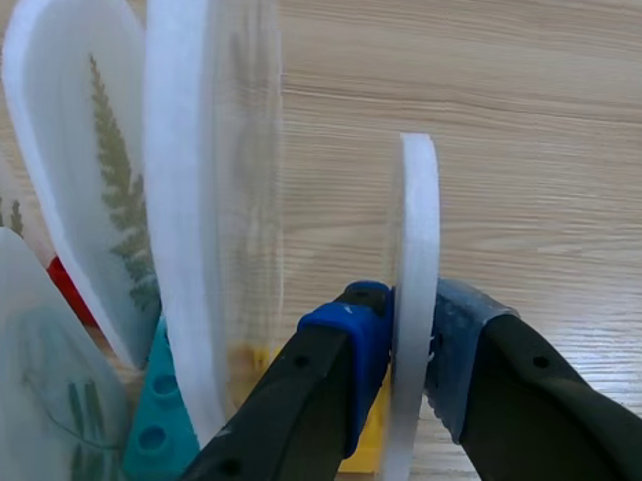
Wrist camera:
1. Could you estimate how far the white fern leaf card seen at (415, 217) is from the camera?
~9 cm
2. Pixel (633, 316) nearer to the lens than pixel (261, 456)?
no
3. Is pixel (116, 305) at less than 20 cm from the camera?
yes
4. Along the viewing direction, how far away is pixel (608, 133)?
~28 cm
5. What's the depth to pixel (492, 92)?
~30 cm
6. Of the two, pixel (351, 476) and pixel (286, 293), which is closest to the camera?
pixel (351, 476)
